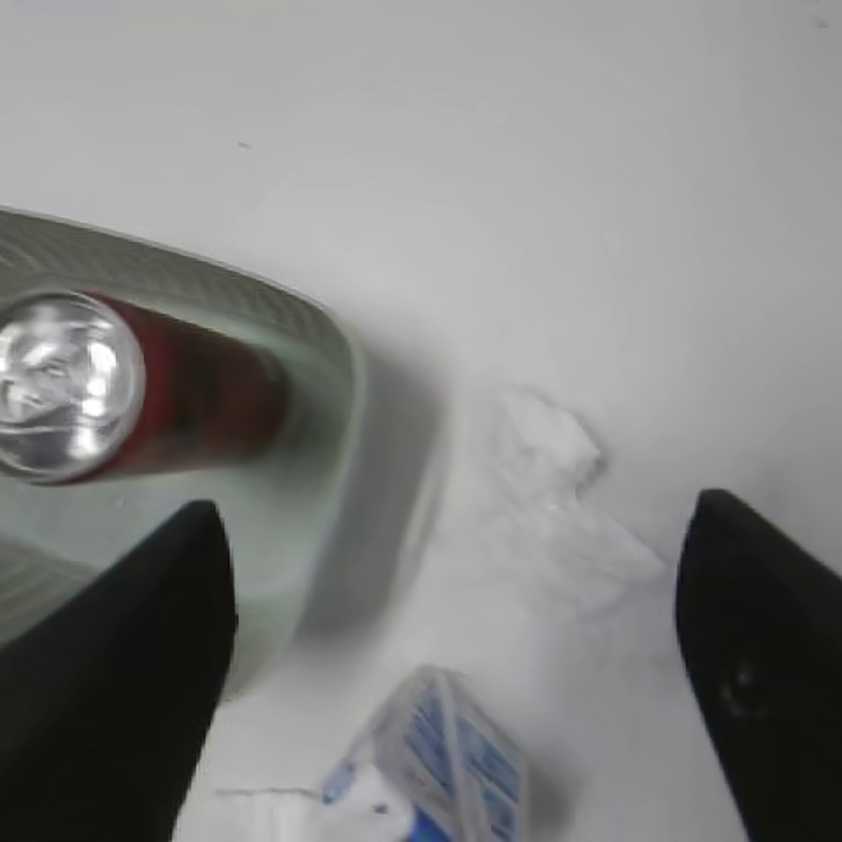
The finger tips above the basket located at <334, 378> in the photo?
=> no
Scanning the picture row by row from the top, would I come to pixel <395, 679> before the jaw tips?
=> no
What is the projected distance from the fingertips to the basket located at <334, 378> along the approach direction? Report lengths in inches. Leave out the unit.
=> 9.4
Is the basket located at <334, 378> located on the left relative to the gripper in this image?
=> yes
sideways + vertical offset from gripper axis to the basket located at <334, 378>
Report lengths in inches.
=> left: 1.9 / down: 2.9
